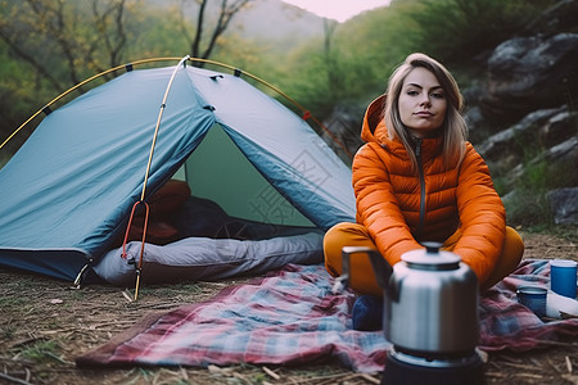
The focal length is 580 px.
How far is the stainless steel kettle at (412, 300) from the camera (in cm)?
136.4
